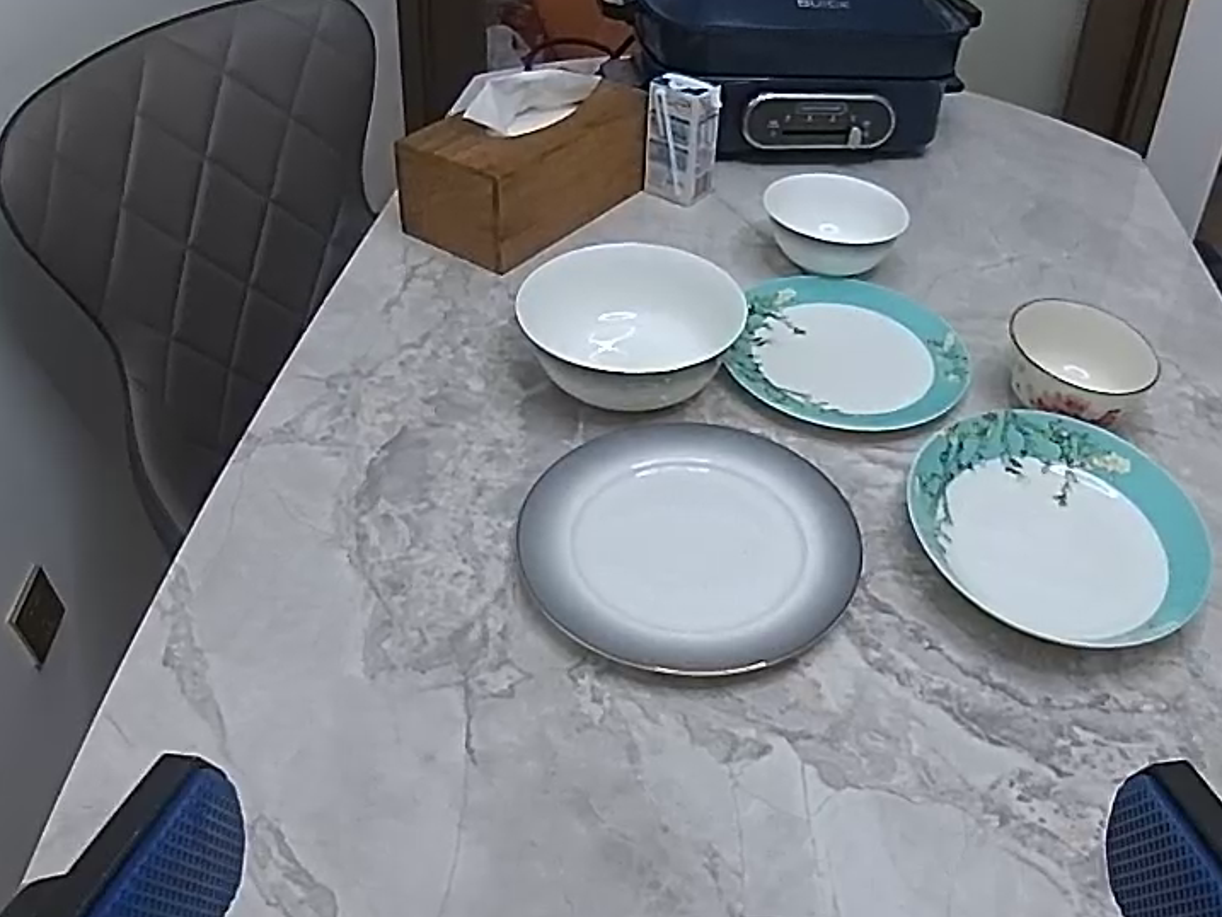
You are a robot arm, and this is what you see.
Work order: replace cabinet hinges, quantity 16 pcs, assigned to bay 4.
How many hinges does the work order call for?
The work order calls for 16 pcs.
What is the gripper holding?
Nothing
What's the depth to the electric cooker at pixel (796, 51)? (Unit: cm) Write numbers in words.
Eighty-nine centimetres
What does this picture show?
A marble-patterned table holds several plates and bowls, a wooden tissue box, a small carton and a dark blue cooking appliance, with a grey quilted chair beside it.
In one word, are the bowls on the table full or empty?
Empty
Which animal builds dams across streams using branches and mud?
The beaver
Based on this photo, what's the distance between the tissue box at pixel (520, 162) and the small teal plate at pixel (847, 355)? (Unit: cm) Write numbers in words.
Twenty-eight centimetres
